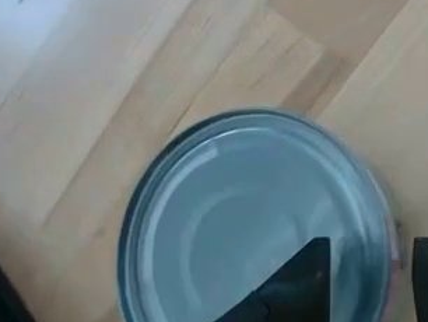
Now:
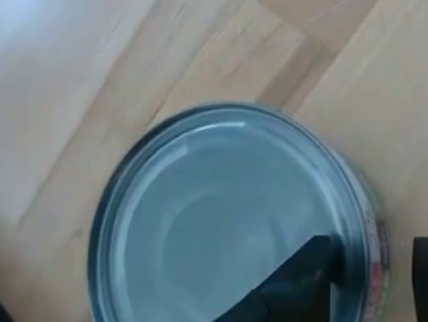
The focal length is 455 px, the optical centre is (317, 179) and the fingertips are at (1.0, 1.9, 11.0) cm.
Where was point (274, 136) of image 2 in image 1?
[298, 140]
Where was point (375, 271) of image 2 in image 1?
[393, 271]
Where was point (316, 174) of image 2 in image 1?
[340, 176]
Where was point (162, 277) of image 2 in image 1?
[189, 274]
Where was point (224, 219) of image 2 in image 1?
[253, 216]
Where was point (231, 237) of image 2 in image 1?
[259, 233]
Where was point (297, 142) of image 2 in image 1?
[320, 145]
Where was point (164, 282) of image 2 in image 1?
[190, 278]
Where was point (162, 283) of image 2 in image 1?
[189, 279]
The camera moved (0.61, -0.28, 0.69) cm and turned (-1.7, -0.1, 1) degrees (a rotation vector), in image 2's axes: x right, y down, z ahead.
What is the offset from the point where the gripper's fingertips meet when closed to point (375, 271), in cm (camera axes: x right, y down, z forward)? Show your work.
In image 1: (393, 271)
Lens distortion: small
Without the rotation = (393, 271) rotated by (1.7, 0.1, -1) degrees = (395, 256)
Parallax in x = 395 - 375 = 20 px
Pixels from centre = 395 - 317 = 78 px
Depth = (focal length * move right - pixels from centre * move ahead) / parallax = (455 * 0.61 - 78 * 0.69) / 20 = (277.55 - 53.82) / 20 = 223.73 / 20 = 11.2 cm
Right of the camera = (x - centre x) * depth / focal length = (375 - 317) * 11.2 / 455 = 1.4 cm
Down from the camera = (y - centre y) * depth / focal length = (271 - 179) * 11.2 / 455 = 2.3 cm
Offset = (right, down, depth) - fingertips = (1.4, 2.3, 11.2) - (1.0, 1.9, 11.0) = (0.4, 0.4, 0.2) cm
Between the fingers? yes
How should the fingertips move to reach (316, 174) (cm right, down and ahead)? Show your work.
In image 1: (340, 176)
Lens distortion: small
Without the rotation = (340, 176) rotated by (1.7, 0.1, -1) degrees = (341, 162)
Parallax in x = 341 - 316 = 25 px
Pixels from centre = 341 - 317 = 24 px
Depth = (focal length * move right - pixels from centre * move ahead) / parallax = (455 * 0.61 - 24 * 0.69) / 25 = (277.55 - 16.56) / 25 = 260.99 / 25 = 10.4 cm
Right of the camera = (x - centre x) * depth / focal length = (316 - 317) * 10.4 / 455 = 0.0 cm
Down from the camera = (y - centre y) * depth / focal length = (174 - 179) * 10.4 / 455 = -0.1 cm
Offset = (right, down, depth) - fingertips = (0.0, -0.1, 10.4) - (1.0, 1.9, 11.0) = (-1.0, -2.0, -0.6) cm
Between the fingers? no
